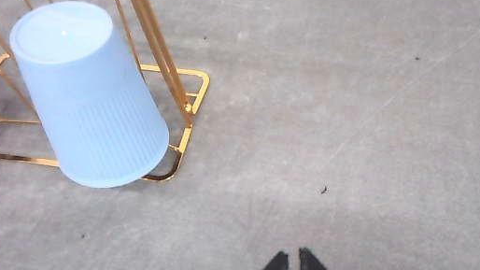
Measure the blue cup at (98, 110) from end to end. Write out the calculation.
Real span ≈ 12.5 cm
Endpoints: (53, 3), (128, 182)
Span in the image = √((128 - 53)² + (182 - 3)²) = 194 px
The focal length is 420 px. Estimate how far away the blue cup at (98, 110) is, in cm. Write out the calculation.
Depth = focal length · real span / span in the image = 420 · 12.5 / 194 = 27.1 cm
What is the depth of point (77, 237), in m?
0.33
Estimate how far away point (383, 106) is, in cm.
39.8
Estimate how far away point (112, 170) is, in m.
0.30
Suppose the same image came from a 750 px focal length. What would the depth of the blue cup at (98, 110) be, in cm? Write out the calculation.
Depth = focal length · real span / span in the image = 750 · 12.5 / 194 = 48.3 cm
